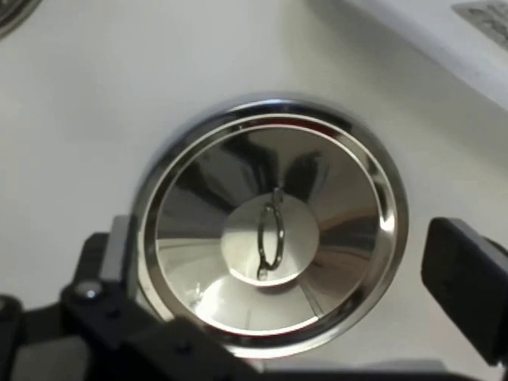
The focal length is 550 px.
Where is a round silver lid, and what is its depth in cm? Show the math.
Location: (271, 205)
Edges: (154, 167), (388, 283)
Span in the image = sqrt((388 - 154)**2 + (283 - 167)**2) = 261 px
Physical span ~ 10.0 cm
Distance from the camera = focal length * physical span / span in the image = 550 * 10.0 / 261 = 21.1 cm
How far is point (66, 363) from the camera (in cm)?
11.4
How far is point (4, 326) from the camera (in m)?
0.104
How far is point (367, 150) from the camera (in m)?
0.195
